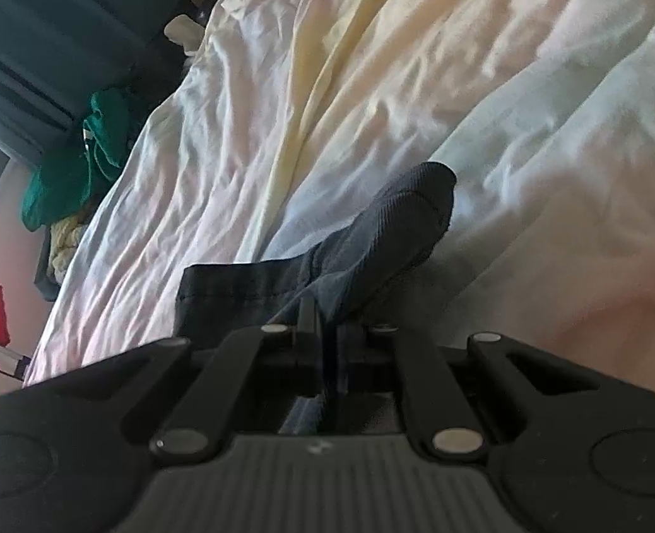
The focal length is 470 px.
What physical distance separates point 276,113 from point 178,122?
22.3cm

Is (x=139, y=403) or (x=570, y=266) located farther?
(x=570, y=266)

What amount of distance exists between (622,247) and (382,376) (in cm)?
10.3

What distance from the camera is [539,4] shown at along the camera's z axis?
21.1cm

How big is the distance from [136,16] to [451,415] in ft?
5.910

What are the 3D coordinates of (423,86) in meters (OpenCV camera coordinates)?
(0.058, -0.106, 0.264)

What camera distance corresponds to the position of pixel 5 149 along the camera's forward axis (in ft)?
4.415

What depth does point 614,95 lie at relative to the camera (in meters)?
0.160

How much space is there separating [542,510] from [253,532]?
32mm

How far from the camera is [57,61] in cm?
134.6

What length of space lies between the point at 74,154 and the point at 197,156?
1.154m

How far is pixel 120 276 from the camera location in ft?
1.649

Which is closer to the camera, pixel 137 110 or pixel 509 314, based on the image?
pixel 509 314

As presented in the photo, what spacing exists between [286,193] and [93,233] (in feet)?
1.309

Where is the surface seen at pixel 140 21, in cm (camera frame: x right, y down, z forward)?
(-68.9, -87.0, 145.8)

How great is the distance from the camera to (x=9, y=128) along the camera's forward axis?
1.318 m

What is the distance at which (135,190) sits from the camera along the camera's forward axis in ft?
1.818

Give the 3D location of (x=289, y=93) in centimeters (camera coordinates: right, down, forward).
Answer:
(-3.2, -14.5, 37.9)

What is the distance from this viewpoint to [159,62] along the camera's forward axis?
119.3 centimetres

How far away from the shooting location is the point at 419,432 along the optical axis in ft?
0.205

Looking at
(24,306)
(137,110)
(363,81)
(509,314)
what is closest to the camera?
(509,314)

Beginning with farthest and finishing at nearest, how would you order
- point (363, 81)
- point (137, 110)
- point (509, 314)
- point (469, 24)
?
1. point (137, 110)
2. point (363, 81)
3. point (469, 24)
4. point (509, 314)

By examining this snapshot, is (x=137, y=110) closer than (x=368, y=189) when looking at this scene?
No
